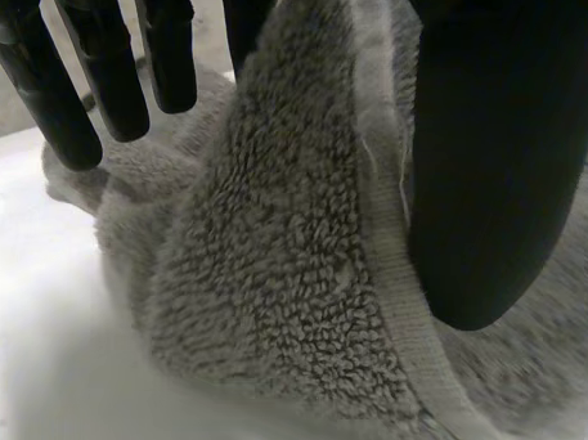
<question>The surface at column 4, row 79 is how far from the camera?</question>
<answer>23.6 in</answer>
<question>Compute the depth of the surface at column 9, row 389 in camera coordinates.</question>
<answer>10.3 in</answer>
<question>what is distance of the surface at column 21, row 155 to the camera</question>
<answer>21.1 in</answer>
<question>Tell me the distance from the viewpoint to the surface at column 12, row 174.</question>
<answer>19.3 in</answer>
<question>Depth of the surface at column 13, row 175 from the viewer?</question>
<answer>19.1 in</answer>
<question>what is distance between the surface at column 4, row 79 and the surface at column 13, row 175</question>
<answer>7.4 in</answer>
